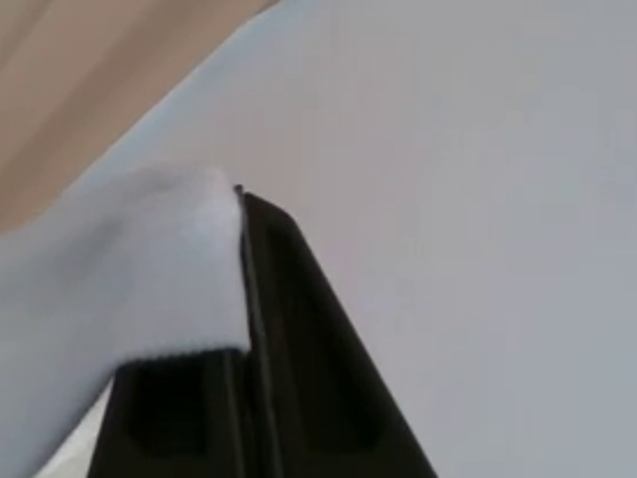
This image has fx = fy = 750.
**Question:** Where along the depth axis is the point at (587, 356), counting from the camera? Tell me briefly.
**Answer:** It's about 29.0 in away.

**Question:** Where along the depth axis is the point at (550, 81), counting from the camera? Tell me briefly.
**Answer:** It's about 31.5 in away.

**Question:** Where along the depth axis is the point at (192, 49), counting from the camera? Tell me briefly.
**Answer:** It's about 42.1 in away.

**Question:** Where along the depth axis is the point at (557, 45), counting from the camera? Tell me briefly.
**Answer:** It's about 31.7 in away.

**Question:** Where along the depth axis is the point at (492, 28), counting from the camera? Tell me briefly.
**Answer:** It's about 33.6 in away.

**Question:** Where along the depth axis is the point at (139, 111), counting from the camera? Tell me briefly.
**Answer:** It's about 45.8 in away.

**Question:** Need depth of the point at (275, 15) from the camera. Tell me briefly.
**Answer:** Looks like 41.4 in.

